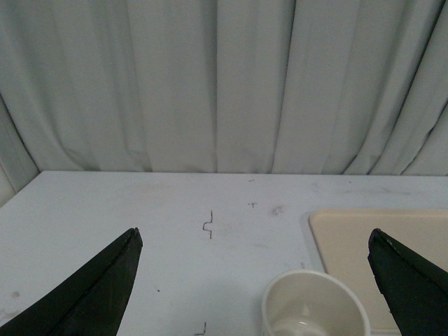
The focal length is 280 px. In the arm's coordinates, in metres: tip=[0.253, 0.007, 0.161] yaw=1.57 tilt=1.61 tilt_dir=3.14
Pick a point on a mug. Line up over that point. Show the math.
Mug: pixel (315, 308)
Where the gripper would land: below the picture
Offset right in the picture ~ 0.102 m
Offset up in the picture ~ 0.129 m
Picture right, in the arm's axes = (cos(yaw), sin(yaw)) = (cos(1.57), sin(1.57)) = (0.001, 1.000)
Picture up, in the arm's axes = (-sin(yaw), cos(yaw)) = (-1.000, 0.001)
Move = offset right * picture right + offset up * picture up = 0.102 * (0.001, 1.000) + 0.129 * (-1.000, 0.001) = (-0.129, 0.102) m
Goal = tip + move = (0.253, 0.007) + (-0.129, 0.102) = (0.124, 0.109) m
Length of the move = sqrt((-0.129)**2 + 0.102**2) = 0.164 m
Lined up already (within 0.02 m)? 0.164 >= 0.02, so no
